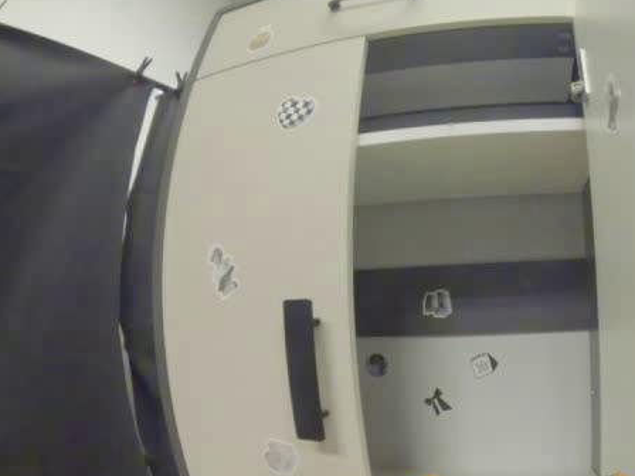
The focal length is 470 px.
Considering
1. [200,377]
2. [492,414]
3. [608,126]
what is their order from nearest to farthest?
[608,126] → [200,377] → [492,414]

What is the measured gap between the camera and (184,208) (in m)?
0.547

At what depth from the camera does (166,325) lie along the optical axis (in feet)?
1.724

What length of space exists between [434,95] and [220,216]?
37.9cm

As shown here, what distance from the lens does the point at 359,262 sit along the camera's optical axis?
777 millimetres

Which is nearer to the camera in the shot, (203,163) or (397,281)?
(203,163)

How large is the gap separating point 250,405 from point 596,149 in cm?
44.5

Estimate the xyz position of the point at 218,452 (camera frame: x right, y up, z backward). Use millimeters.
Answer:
(-139, -265, -477)

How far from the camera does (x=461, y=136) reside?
42.2cm

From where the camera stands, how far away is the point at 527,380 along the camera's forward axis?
2.004 feet

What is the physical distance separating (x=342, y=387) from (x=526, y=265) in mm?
388

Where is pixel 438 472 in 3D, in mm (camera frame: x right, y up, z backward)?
(174, -447, -655)

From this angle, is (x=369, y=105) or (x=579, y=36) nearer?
(x=579, y=36)

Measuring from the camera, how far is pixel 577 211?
613 millimetres

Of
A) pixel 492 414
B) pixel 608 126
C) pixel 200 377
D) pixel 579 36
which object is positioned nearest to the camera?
pixel 608 126

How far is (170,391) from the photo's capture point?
1.676 ft

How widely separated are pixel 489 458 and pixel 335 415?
379mm

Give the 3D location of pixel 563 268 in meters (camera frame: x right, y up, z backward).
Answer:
(0.369, -0.048, -0.612)

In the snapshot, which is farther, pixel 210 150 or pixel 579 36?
pixel 210 150

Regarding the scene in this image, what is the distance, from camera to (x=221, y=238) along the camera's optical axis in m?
0.511

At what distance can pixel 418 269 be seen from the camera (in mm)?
725

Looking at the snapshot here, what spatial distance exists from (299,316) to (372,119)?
482 millimetres

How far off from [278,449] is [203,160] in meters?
0.381
